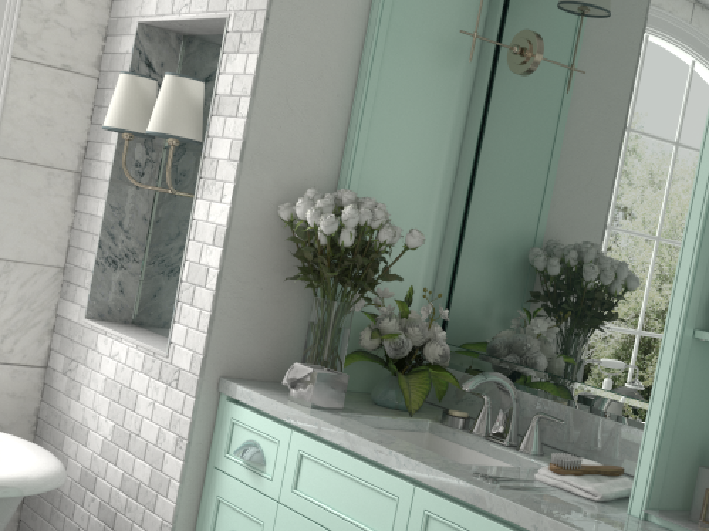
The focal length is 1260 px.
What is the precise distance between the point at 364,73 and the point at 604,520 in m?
1.84

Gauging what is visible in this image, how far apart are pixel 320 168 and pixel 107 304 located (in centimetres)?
113

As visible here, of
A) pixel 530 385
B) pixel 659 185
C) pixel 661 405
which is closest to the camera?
pixel 661 405

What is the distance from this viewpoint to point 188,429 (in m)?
3.93

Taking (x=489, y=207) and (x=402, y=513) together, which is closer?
(x=402, y=513)

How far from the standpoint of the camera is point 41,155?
190 inches

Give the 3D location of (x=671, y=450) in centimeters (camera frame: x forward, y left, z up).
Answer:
(285, -73, -43)

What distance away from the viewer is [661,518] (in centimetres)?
279

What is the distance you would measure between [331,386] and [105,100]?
1.71 m

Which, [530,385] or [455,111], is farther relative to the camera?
[455,111]

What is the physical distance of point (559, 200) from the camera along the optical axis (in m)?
3.85

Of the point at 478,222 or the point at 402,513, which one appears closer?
the point at 402,513

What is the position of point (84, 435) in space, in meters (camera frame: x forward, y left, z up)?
(4.55, 0.95, -0.60)

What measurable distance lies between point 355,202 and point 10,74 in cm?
161

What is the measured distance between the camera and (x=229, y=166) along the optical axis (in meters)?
3.94

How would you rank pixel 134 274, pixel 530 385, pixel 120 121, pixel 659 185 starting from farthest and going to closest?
1. pixel 134 274
2. pixel 120 121
3. pixel 530 385
4. pixel 659 185

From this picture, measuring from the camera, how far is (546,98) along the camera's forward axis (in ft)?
13.0

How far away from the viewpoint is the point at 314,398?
3.64 meters

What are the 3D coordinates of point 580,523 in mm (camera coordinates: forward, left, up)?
(2669, -486, -557)

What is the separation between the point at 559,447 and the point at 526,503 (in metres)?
0.92

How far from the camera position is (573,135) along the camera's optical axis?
384 cm

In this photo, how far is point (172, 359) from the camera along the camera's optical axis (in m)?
4.07

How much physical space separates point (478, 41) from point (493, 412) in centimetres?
126
